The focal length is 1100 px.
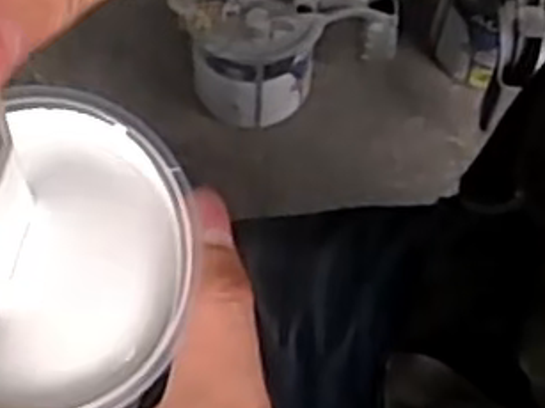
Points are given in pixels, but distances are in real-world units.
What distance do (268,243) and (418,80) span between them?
0.372 m

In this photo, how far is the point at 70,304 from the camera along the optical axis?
0.281 metres

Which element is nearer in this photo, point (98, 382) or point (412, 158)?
point (98, 382)

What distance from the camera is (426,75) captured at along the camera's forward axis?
1.035 metres

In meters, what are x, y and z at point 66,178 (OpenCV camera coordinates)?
(-0.056, -0.007, 0.295)

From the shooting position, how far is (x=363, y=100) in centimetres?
102.4

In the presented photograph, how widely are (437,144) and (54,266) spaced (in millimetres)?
759

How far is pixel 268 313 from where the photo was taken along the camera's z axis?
2.232ft

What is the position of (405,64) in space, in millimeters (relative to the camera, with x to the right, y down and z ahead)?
(122, -130, 1038)

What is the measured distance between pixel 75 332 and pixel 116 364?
0.013 meters

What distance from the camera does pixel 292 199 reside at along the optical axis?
0.972m

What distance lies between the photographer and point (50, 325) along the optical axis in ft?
0.909

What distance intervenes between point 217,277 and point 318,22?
25.19 inches

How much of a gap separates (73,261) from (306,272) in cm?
41.3

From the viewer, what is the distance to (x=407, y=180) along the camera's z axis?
3.270ft

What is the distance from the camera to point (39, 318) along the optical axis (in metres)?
0.278

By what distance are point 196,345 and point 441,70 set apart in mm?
804

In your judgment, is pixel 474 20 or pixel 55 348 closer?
pixel 55 348

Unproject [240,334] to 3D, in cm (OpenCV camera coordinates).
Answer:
(-0.8, 3.2, 27.0)

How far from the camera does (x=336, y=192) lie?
38.69 inches

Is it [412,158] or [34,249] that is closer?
[34,249]
